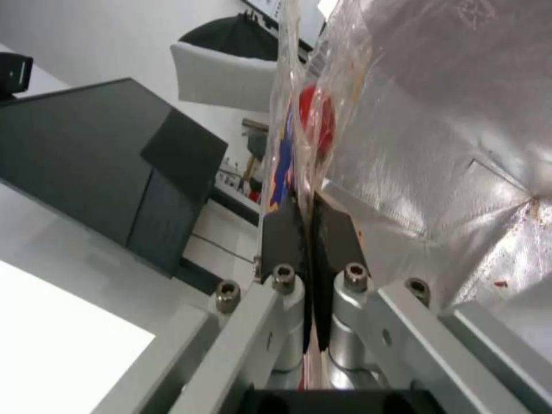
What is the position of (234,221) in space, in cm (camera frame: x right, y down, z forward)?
(-22.4, 5.7, 145.4)

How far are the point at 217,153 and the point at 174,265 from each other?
660mm

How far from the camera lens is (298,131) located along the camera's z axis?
142 mm

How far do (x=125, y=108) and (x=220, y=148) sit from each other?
45.4 centimetres

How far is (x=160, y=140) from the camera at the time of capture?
1137 millimetres

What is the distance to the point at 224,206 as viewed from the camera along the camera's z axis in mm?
1381

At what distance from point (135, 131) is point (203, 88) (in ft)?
2.164

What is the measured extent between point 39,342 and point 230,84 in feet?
3.986

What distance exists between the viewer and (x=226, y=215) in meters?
1.456

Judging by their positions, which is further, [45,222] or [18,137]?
[45,222]

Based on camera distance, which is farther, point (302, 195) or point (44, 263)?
point (44, 263)

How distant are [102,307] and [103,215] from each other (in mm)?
206

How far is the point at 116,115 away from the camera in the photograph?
3.452ft

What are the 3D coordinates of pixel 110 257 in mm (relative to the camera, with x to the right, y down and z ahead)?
(-532, 123, 887)

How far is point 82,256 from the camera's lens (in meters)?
0.838

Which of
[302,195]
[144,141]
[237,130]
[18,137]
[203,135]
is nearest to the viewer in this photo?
[302,195]

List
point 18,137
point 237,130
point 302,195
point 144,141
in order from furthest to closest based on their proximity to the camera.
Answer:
1. point 237,130
2. point 144,141
3. point 18,137
4. point 302,195

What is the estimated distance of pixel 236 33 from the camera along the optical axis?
5.107 ft

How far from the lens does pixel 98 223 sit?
68.8 cm

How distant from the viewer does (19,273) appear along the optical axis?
730 millimetres

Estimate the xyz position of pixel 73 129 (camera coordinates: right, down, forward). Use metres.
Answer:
(-0.613, -0.175, 0.834)

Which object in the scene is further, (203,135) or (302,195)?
(203,135)

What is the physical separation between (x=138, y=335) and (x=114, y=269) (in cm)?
18.6
